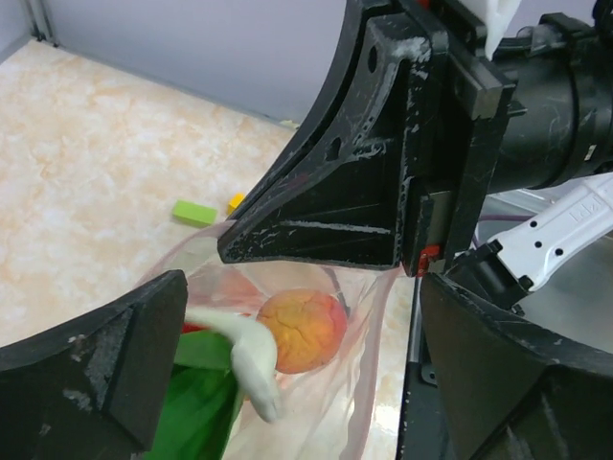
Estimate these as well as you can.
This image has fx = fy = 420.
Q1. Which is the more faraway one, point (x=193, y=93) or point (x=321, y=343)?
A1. point (x=193, y=93)

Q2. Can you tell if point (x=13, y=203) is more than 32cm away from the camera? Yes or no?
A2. yes

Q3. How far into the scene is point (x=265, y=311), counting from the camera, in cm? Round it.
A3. 30cm

